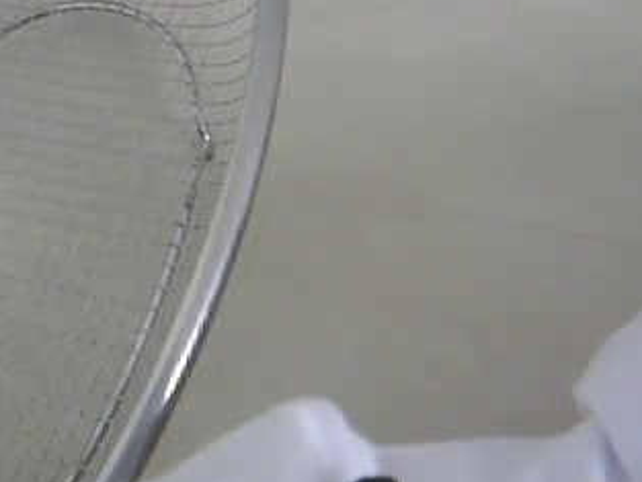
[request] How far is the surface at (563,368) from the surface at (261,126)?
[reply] roughly 3.5 inches
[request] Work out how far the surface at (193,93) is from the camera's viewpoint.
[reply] roughly 11.7 inches
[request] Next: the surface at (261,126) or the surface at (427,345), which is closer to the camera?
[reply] the surface at (261,126)
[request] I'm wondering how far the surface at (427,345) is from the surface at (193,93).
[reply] roughly 4.3 inches
